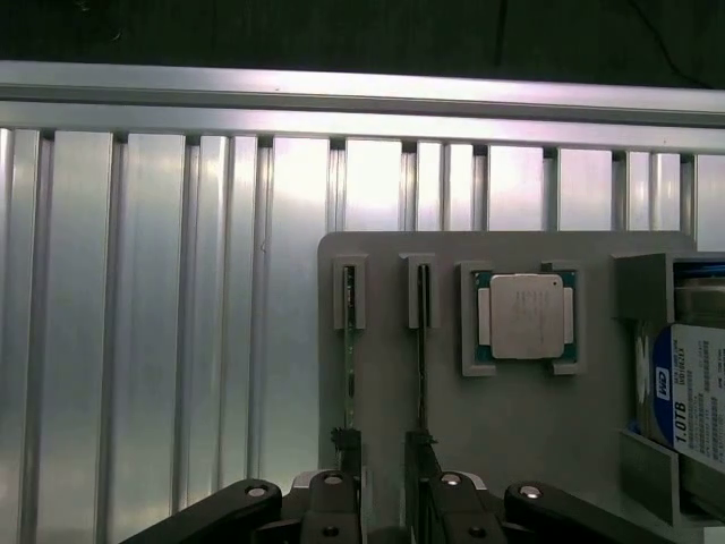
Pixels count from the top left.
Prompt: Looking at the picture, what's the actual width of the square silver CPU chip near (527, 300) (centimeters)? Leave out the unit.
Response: 3.7

